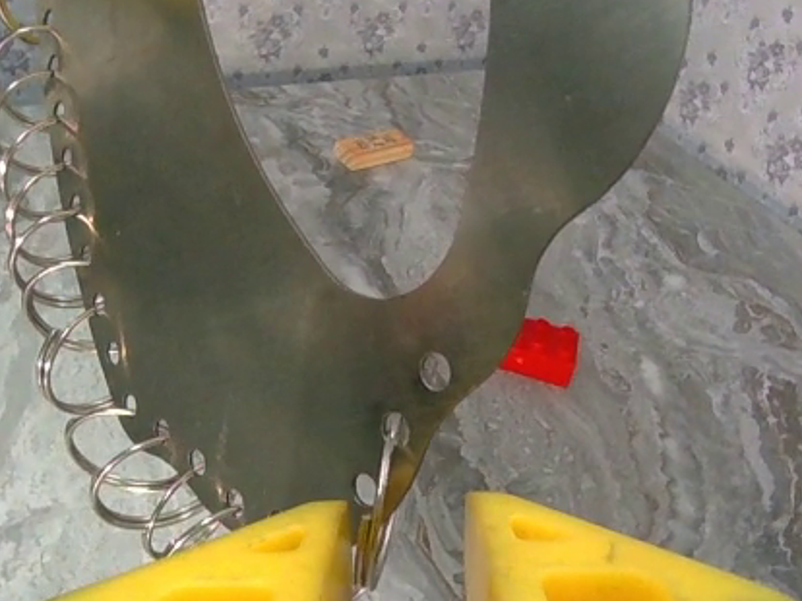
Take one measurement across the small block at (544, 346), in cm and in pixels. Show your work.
Real size ≈ 3.4 cm
Edges: (535, 378), (551, 324)
Apparent size = √((551 - 535)² + (378 - 324)²) = 56 px
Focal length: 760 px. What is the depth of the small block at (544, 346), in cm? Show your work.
Distance from the camera = focal length × real size / apparent size = 760 × 3.4 / 56 = 46.1 cm
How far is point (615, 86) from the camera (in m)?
0.072
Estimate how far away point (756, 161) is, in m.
0.707
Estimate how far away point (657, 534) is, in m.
0.376
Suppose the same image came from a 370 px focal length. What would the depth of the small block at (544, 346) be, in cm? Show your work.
Distance from the camera = focal length × real size / apparent size = 370 × 3.4 / 56 = 22.5 cm
